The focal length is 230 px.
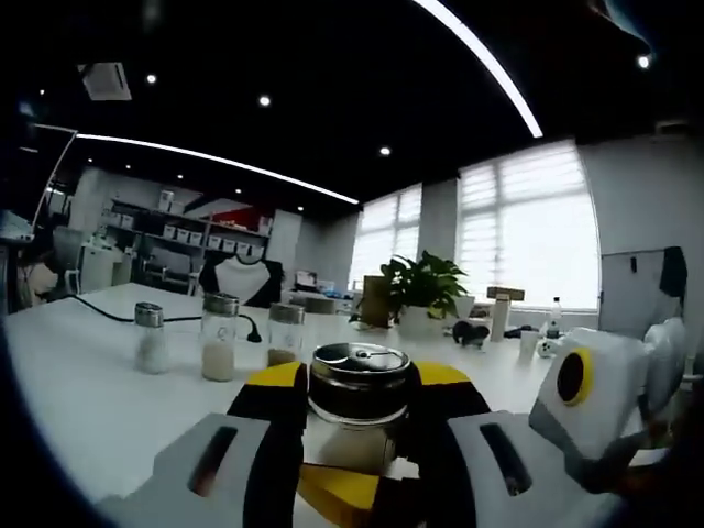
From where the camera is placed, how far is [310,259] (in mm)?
5476

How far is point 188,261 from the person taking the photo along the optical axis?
368.5cm

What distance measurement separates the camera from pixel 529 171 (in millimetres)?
1903

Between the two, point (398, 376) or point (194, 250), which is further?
point (194, 250)

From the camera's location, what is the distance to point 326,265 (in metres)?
5.521

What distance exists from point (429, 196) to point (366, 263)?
169.9 centimetres

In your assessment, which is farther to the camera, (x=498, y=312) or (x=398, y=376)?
(x=498, y=312)

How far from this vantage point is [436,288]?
2.918 feet

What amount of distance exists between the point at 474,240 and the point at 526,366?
7.413 feet

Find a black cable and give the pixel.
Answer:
(96, 309)

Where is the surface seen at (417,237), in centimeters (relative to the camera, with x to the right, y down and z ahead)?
(83.8, -35.2, 325.6)

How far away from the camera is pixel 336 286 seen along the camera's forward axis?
4.971 m

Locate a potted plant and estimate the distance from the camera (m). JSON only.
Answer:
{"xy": [420, 292], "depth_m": 0.921}

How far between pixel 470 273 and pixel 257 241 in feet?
14.255

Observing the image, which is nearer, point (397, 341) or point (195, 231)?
point (397, 341)

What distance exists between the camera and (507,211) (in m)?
2.133

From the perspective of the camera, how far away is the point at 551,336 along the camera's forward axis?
0.693m

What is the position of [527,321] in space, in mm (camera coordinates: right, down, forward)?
(1569, 564, 1686)

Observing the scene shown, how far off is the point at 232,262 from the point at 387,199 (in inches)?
132.40
